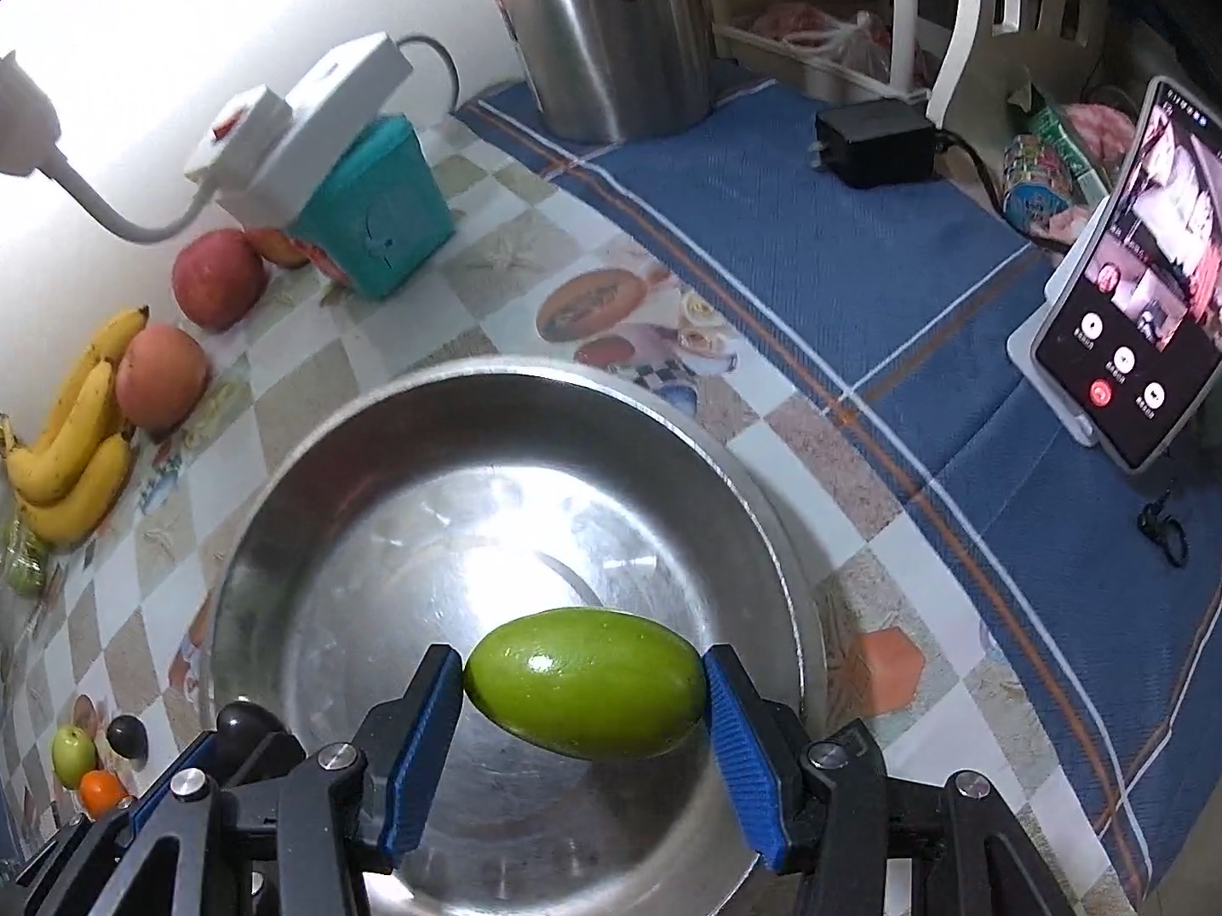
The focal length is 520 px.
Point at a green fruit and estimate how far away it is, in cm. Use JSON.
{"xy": [585, 684], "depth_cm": 10.6}
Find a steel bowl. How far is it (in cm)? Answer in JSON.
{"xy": [472, 495], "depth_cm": 20.9}
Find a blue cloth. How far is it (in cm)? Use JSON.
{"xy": [887, 300], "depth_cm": 19.5}
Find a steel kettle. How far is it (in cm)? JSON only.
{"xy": [642, 84], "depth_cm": 23.8}
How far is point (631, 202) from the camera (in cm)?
24.8
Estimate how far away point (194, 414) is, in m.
0.285
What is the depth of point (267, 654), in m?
0.199
